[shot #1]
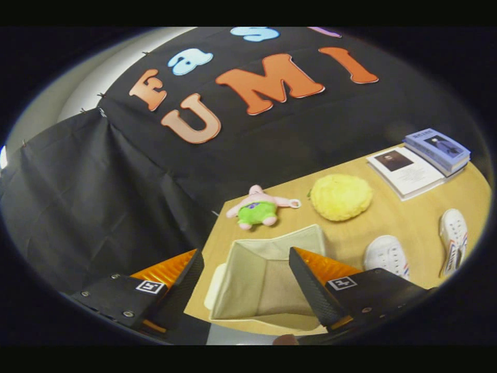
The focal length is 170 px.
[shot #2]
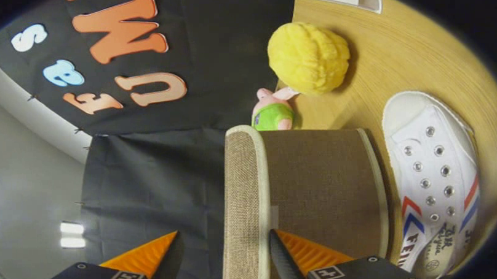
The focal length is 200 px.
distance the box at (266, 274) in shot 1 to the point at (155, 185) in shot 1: 86.6 cm.
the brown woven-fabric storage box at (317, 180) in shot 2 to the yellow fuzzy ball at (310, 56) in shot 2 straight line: 19.3 cm.
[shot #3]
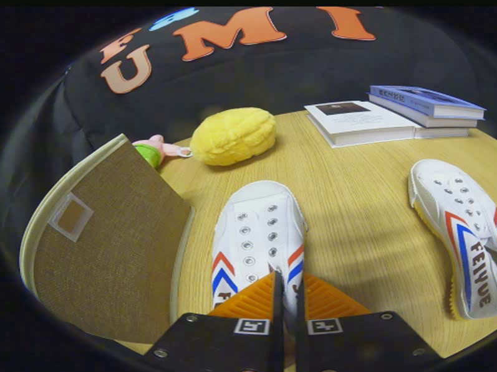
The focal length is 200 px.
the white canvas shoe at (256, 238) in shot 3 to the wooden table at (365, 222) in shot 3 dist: 10.9 cm.
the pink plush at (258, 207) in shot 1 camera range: 53.9 cm.
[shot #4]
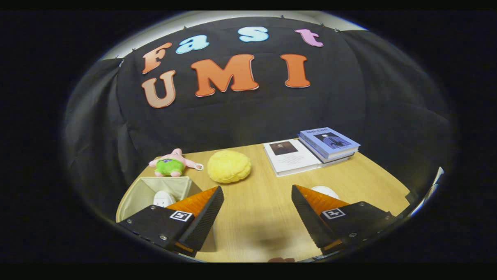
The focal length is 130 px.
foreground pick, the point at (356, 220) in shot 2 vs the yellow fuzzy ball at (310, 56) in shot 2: The point at (356, 220) in shot 2.
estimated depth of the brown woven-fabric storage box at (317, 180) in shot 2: 17.7 cm.
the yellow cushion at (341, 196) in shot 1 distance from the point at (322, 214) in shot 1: 7.8 cm.
